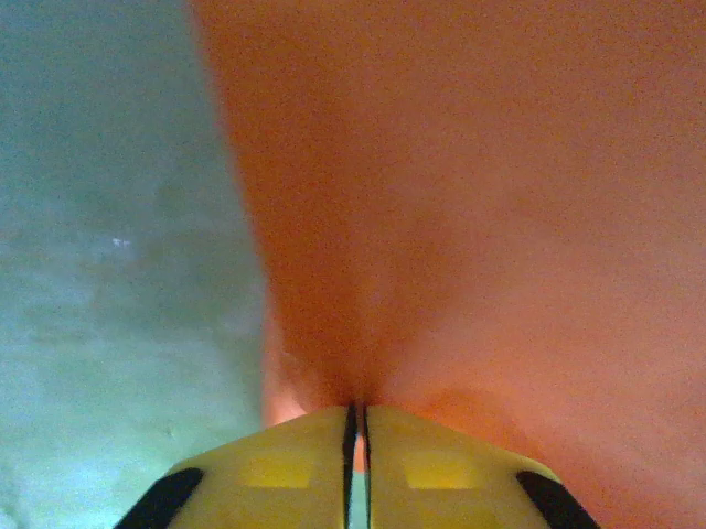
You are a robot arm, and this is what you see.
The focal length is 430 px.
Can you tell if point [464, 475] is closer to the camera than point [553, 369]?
Yes.
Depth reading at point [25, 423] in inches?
Roughly 3.2 inches.
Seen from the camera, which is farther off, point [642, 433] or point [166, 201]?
Point [642, 433].
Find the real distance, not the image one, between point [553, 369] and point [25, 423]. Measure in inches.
Roughly 4.3 inches.
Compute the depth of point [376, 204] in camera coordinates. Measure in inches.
Roughly 2.6 inches.
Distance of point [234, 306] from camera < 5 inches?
Yes.
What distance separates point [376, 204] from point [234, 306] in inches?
Roughly 1.2 inches.
